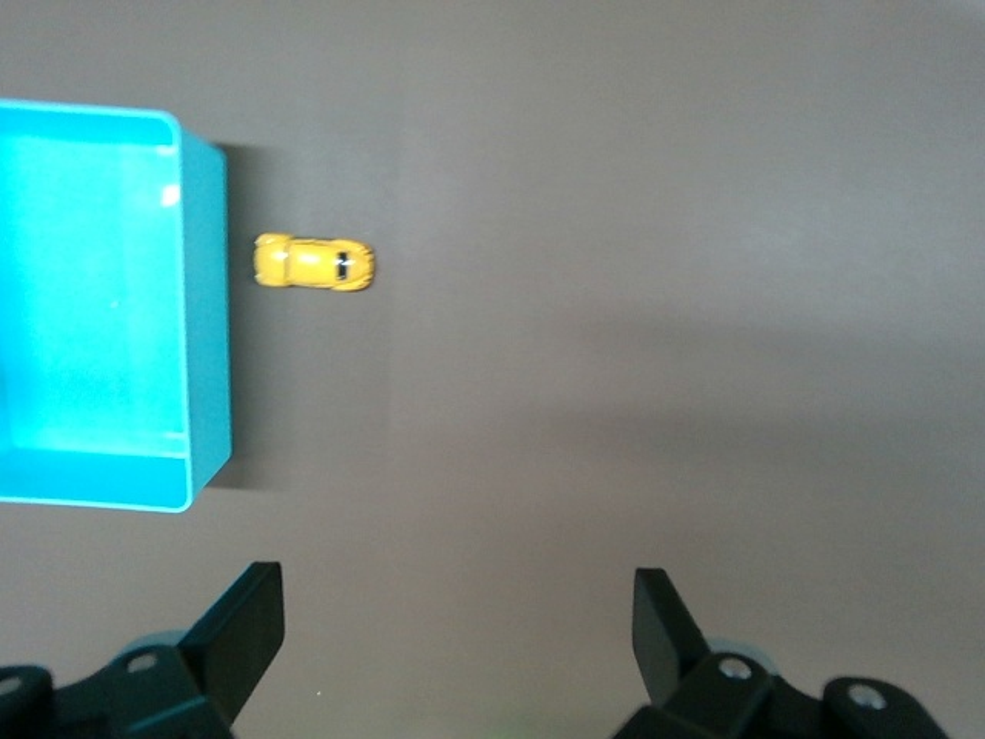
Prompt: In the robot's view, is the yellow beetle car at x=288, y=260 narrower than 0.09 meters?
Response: Yes.

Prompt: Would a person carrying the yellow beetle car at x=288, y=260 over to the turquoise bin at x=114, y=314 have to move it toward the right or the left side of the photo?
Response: Left.

